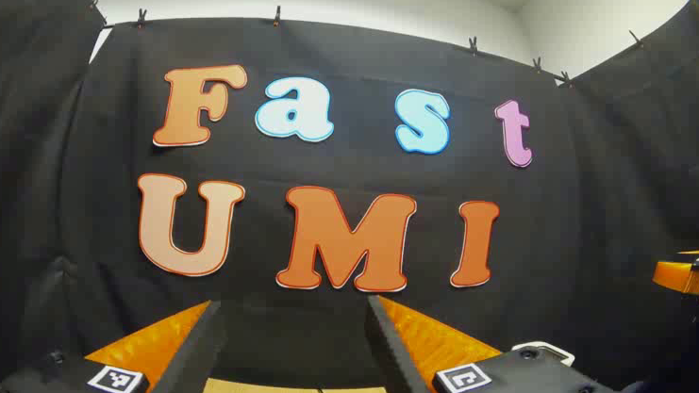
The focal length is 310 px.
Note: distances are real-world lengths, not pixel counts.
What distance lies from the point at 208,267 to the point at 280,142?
0.428 metres

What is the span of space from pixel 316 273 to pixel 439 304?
13.81 inches

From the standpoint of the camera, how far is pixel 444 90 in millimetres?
900

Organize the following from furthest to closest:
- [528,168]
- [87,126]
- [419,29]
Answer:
[419,29]
[528,168]
[87,126]

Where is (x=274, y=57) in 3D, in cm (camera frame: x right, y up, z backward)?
(-22.4, 49.7, -83.7)

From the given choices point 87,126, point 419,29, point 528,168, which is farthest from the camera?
point 419,29

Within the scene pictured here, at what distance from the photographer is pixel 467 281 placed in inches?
30.07

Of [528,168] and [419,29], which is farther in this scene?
[419,29]

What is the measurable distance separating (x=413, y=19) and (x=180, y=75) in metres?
1.754

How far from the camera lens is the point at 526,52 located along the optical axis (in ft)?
6.591

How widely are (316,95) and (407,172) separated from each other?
0.359 m

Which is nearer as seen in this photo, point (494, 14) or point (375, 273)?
point (375, 273)

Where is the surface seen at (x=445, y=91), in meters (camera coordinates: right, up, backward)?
(0.330, 0.372, -0.900)

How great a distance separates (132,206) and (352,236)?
0.627 m

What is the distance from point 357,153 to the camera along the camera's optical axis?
809 millimetres

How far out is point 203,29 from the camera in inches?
32.44

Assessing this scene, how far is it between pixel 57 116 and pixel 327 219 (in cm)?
89.8

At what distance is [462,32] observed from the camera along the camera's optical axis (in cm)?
186.7

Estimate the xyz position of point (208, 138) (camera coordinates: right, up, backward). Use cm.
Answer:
(-38.8, 18.2, -75.8)

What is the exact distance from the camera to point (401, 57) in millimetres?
901

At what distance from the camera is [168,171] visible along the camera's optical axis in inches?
28.83

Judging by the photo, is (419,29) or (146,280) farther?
(419,29)

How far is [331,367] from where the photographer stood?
28.81 inches
